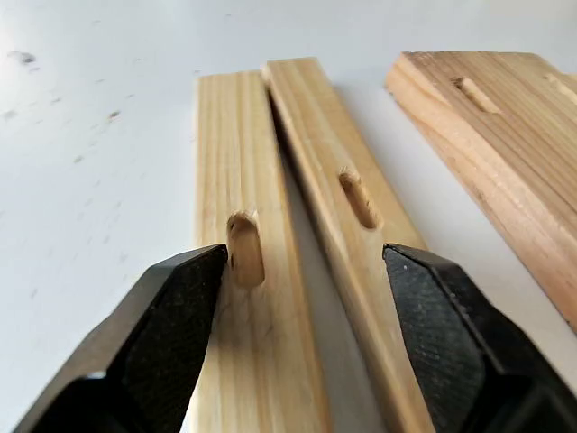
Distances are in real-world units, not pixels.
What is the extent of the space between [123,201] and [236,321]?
0.073 meters

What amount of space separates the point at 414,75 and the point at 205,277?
0.175m

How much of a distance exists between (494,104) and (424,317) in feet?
0.506

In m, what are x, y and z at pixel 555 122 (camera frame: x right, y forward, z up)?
(0.149, 0.157, 0.065)

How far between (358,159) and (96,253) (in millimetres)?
115

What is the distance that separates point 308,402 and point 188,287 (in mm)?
45

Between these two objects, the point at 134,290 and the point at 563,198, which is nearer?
the point at 134,290

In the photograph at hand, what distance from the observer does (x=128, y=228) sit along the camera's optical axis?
0.108m

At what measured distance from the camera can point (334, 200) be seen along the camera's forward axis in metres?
0.114

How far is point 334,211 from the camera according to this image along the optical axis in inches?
4.38

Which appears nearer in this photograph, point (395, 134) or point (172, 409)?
point (172, 409)

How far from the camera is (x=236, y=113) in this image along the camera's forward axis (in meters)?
0.144

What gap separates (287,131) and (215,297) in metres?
0.093

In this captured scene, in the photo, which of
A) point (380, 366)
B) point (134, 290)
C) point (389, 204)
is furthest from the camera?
point (389, 204)

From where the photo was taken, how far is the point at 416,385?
3.16 inches

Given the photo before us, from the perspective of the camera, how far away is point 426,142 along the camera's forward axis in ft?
0.550

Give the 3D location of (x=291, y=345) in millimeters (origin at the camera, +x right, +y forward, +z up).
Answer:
(-2, 83, -34)

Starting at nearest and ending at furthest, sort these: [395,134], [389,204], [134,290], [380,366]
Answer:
[134,290] < [380,366] < [389,204] < [395,134]

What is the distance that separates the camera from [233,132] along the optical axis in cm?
13.6

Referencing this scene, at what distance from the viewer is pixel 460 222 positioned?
0.451 ft

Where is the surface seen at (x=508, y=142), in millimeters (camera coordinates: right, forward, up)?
(108, 140, 47)

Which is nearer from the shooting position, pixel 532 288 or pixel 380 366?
pixel 380 366

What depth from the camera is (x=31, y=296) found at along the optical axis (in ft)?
0.307
